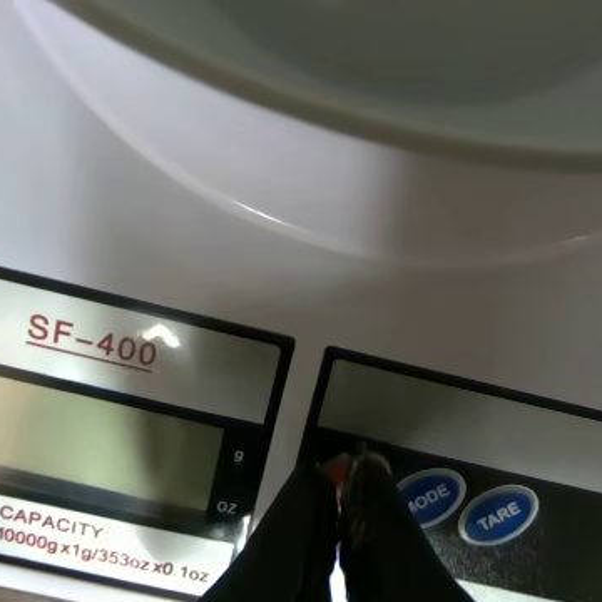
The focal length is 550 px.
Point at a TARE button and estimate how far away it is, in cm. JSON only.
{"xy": [499, 512], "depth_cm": 10.2}
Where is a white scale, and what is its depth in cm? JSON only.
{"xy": [139, 336], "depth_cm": 9.4}
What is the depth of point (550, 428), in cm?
9.9
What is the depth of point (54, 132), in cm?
8.9
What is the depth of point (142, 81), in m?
0.088
